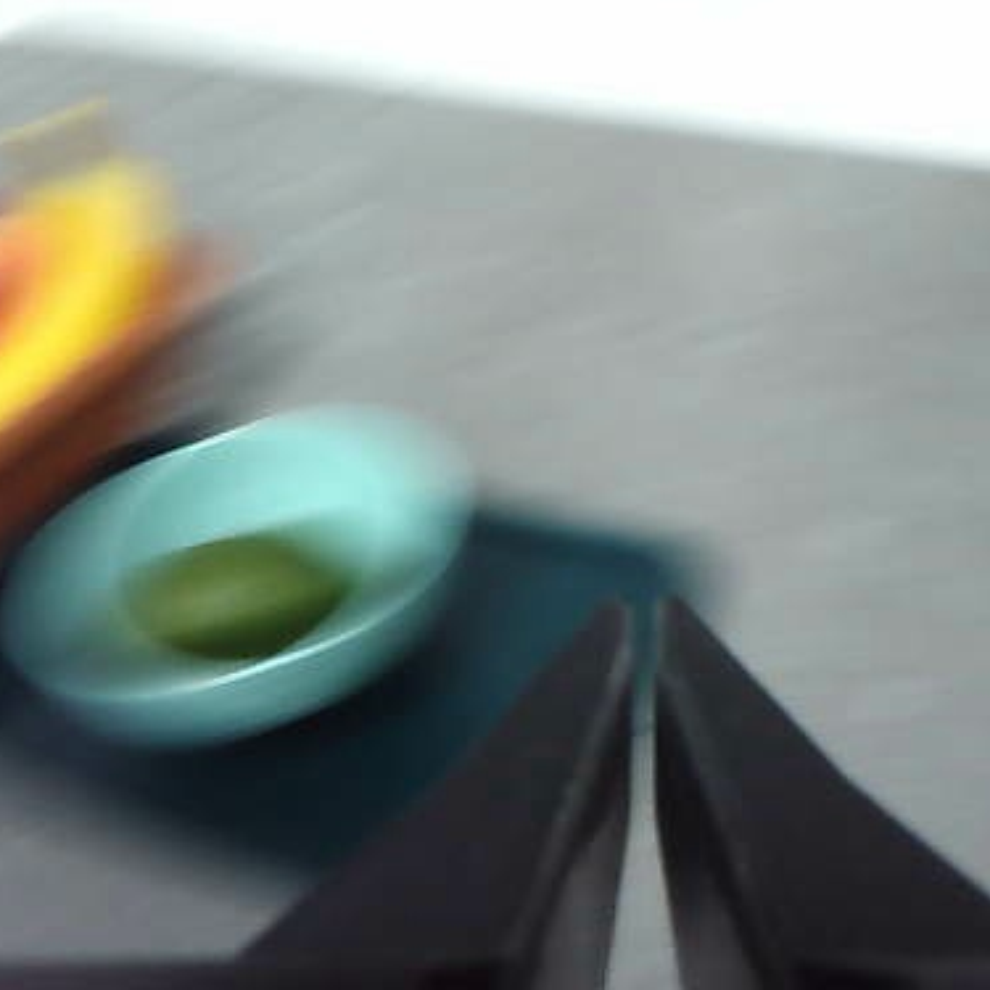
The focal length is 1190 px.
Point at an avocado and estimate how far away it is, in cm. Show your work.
Location: (238, 592)
Edges: (127, 610), (347, 590)
Size in pixels = sqrt((347 - 127)**2 + (610 - 590)**2) = 221 px
Actual size ~ 7.0 cm
Distance = focal length * actual size / size in pixels = 1190 * 7.0 / 221 = 37.7 cm
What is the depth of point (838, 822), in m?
0.079
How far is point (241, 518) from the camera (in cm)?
44.8
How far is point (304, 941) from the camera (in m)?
0.068
